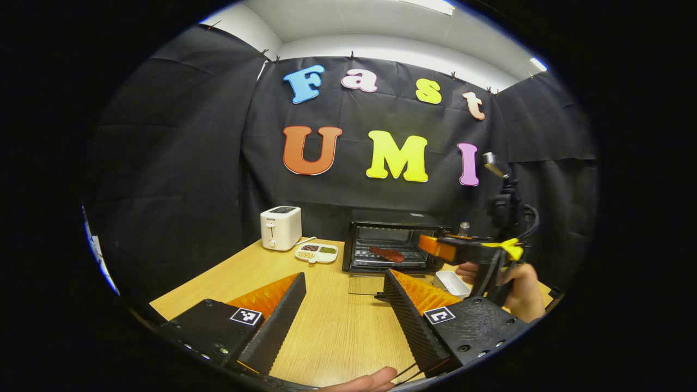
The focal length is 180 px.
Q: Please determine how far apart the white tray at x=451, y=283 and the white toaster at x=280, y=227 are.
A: 59.4 centimeters
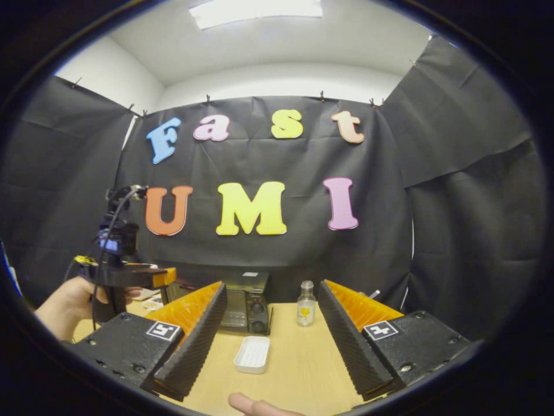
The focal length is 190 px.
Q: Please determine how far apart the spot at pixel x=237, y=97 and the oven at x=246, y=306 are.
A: 130.0 centimeters
